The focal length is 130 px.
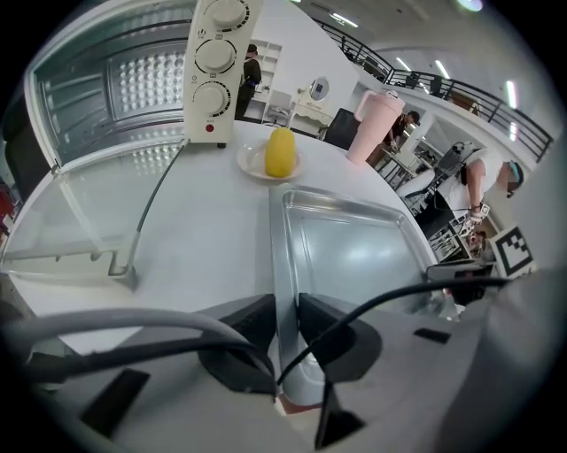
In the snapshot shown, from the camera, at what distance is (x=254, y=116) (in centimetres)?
257.0

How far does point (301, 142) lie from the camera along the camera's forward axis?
0.406 meters

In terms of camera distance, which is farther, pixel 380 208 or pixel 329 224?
pixel 380 208

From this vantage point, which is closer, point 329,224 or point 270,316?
point 270,316

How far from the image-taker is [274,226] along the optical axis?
0.142 meters

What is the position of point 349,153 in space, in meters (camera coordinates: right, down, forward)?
(0.230, -0.265, 0.415)

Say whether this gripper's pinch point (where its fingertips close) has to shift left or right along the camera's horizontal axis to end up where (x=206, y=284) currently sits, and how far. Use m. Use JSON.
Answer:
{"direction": "left", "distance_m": 0.073}

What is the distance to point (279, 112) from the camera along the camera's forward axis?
8.399 feet

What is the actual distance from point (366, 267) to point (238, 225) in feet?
0.549

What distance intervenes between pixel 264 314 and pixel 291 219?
4.43 inches

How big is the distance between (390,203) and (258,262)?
1.184 ft

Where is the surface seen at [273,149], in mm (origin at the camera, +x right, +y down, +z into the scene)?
(-20, -131, 204)

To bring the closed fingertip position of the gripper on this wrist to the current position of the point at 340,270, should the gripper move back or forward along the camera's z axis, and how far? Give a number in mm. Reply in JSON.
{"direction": "forward", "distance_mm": 39}

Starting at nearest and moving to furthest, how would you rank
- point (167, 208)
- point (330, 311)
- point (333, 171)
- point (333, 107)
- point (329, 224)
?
point (330, 311)
point (167, 208)
point (329, 224)
point (333, 171)
point (333, 107)

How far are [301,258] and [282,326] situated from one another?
0.237 feet

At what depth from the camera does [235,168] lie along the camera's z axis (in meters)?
0.200

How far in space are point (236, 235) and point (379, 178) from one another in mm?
515

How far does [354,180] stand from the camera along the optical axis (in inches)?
12.30

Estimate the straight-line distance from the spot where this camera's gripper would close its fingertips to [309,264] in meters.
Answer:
0.042

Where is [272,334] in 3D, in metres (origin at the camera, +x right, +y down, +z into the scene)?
(-0.011, 0.091, 0.095)

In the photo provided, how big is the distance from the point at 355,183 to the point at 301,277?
0.277 m

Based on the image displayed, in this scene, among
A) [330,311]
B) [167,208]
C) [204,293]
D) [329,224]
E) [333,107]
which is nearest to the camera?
[330,311]

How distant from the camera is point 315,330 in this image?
7.9 centimetres

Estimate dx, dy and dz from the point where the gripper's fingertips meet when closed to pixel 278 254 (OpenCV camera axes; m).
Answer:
(-0.014, -0.027, 0.019)

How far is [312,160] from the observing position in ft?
1.033

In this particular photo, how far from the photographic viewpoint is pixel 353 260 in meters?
0.157

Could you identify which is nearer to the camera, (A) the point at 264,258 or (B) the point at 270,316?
(B) the point at 270,316
